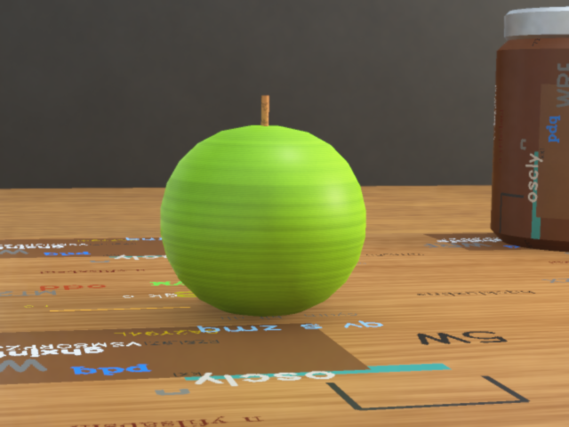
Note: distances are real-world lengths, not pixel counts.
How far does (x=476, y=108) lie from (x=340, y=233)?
0.656 metres

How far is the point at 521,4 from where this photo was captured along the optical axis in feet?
3.306

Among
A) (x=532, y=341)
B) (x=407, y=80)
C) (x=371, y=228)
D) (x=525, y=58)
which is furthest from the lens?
(x=407, y=80)

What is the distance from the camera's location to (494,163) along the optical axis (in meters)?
0.602

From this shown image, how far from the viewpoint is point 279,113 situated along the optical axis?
0.957m

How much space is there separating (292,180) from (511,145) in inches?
9.57

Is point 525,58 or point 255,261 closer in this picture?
point 255,261

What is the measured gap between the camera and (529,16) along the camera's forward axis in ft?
1.882

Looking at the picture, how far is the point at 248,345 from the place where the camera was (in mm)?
351

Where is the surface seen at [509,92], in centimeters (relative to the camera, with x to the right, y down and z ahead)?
(11.2, -6.0, 58.3)

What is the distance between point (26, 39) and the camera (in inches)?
35.22

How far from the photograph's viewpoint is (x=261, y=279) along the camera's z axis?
36.9cm

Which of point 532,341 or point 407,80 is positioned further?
point 407,80

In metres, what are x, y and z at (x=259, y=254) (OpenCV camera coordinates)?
(-0.008, 0.013, 0.365)

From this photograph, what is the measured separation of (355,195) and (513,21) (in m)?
0.239

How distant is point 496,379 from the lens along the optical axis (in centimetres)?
31.5

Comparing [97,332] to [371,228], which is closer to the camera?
[97,332]

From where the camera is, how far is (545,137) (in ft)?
1.860

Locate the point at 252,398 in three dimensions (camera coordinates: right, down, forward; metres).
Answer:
(-0.008, 0.046, 0.291)

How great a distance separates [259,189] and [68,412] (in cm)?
11.3

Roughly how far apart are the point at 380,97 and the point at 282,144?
2.016 feet

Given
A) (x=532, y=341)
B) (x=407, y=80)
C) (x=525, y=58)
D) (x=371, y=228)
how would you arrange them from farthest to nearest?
(x=407, y=80), (x=371, y=228), (x=525, y=58), (x=532, y=341)

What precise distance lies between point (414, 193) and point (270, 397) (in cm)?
64.1
